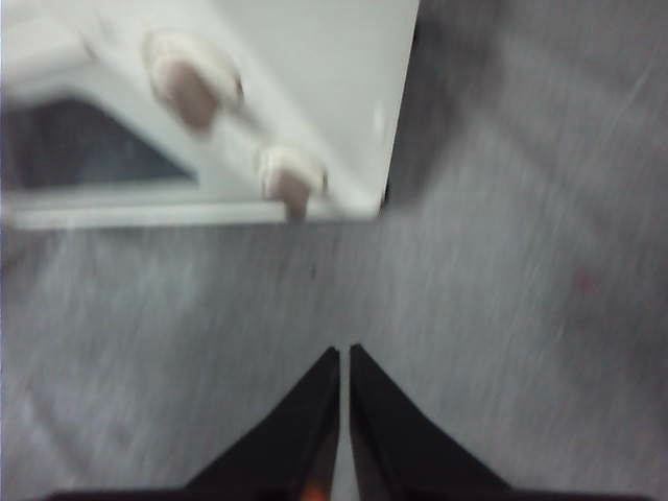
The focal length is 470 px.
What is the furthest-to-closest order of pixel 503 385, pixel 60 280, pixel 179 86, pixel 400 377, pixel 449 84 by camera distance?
pixel 60 280, pixel 449 84, pixel 400 377, pixel 503 385, pixel 179 86

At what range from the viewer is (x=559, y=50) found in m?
0.302

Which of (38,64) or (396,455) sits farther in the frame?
(38,64)

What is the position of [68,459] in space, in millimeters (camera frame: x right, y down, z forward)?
(-192, 148, 331)

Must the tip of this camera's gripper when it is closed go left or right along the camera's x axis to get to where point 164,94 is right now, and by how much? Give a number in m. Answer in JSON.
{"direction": "left", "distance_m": 0.068}

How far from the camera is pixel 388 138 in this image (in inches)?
10.95

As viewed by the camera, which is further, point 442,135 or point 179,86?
point 442,135

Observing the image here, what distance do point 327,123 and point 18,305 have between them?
378 millimetres

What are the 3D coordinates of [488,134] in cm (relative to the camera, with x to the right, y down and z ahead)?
(9.3, -7.3, 29.8)

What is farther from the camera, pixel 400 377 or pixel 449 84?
pixel 449 84

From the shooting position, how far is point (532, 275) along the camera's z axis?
250 millimetres

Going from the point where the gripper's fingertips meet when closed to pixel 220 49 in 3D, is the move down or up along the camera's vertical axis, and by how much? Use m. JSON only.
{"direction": "up", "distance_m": 0.102}

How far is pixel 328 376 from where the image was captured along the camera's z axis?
0.102 meters

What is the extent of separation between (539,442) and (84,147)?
0.298 m

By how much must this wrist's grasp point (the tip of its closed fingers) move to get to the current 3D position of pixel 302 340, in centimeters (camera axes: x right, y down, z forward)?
(-2.6, 2.8, 17.0)

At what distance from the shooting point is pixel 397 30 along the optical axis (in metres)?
0.286

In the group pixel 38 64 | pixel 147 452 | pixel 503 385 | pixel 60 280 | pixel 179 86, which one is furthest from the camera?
pixel 60 280

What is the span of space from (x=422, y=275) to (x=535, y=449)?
0.106 m

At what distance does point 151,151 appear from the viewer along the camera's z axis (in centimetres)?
26.7

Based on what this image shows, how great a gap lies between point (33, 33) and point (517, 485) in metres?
0.277

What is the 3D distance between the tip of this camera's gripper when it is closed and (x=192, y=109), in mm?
119

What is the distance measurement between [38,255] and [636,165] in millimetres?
493

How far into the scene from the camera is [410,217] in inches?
11.69

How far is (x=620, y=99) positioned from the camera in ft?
0.887

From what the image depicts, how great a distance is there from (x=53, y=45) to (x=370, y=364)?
0.591 ft

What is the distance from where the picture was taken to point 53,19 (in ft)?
0.567

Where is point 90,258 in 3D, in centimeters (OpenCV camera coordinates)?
(-22.2, 0.8, 41.6)
